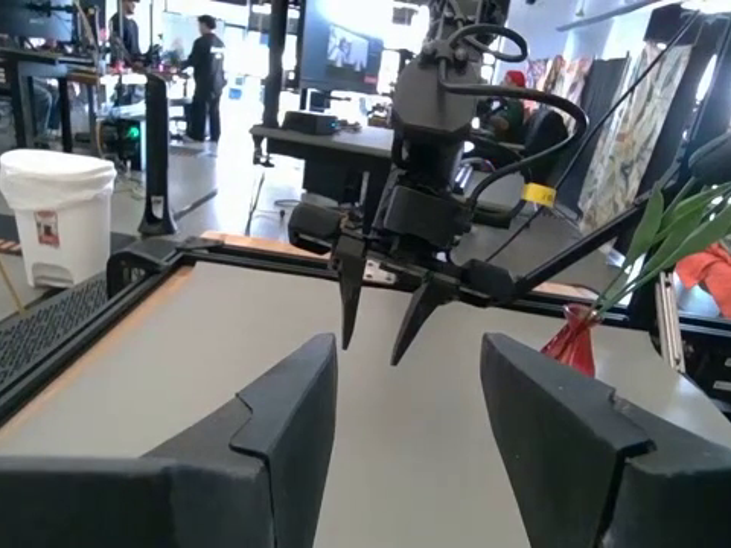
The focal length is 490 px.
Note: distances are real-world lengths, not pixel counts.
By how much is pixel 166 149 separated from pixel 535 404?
336.8 centimetres

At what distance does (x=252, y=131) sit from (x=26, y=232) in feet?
5.092

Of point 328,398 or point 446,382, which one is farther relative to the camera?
point 446,382

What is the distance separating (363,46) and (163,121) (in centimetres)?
203.9

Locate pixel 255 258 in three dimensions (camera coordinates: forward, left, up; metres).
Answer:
(0.794, 0.177, 0.026)

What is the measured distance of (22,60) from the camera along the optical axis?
10.942 ft

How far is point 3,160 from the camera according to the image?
2107mm

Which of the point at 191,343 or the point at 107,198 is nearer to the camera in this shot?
the point at 191,343

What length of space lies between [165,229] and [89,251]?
3.186 ft

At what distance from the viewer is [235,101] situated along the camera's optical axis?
16.580ft

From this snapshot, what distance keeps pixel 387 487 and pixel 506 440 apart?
0.333 m

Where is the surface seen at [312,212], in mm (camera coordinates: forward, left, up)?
(390, 41, 49)

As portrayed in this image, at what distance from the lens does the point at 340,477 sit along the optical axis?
397mm

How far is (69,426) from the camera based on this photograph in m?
0.408

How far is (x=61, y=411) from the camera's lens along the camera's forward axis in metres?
0.423

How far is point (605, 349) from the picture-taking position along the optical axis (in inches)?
26.72

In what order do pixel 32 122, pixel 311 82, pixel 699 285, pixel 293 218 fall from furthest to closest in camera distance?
pixel 32 122
pixel 699 285
pixel 311 82
pixel 293 218

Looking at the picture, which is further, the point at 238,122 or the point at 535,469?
the point at 238,122

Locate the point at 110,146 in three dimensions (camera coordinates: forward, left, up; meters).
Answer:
(3.948, 2.046, 1.020)

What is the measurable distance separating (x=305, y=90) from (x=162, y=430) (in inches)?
41.03

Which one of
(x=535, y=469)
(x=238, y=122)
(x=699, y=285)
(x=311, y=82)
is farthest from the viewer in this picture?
(x=238, y=122)

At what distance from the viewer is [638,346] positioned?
699 mm

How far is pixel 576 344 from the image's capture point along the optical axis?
1.799ft
